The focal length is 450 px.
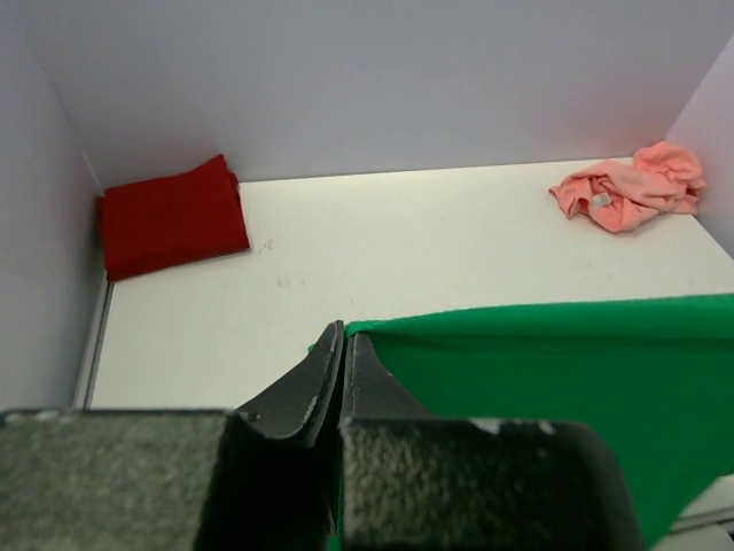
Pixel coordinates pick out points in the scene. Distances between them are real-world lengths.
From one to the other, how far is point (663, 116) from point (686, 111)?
43 mm

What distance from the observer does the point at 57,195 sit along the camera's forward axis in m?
0.659

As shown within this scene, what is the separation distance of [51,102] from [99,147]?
10.7cm

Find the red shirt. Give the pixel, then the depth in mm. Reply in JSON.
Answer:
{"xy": [172, 218], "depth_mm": 763}

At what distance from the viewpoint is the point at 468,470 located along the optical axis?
31mm

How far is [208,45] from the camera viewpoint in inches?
26.69

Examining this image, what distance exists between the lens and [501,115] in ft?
2.876

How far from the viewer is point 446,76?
0.792 meters

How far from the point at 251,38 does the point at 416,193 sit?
40.2cm

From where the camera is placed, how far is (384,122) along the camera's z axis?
2.757ft

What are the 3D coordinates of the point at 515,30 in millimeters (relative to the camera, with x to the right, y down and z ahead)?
(253, -418, 750)

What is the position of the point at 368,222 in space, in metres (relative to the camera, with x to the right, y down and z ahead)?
(0.006, -0.105, 0.837)

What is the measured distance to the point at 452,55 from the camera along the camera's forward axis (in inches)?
30.08

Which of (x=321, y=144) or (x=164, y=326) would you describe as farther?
(x=321, y=144)

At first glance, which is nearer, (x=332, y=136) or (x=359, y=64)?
(x=359, y=64)

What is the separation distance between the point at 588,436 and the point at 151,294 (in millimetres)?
756

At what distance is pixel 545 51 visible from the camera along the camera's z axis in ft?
2.590

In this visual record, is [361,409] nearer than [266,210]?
Yes
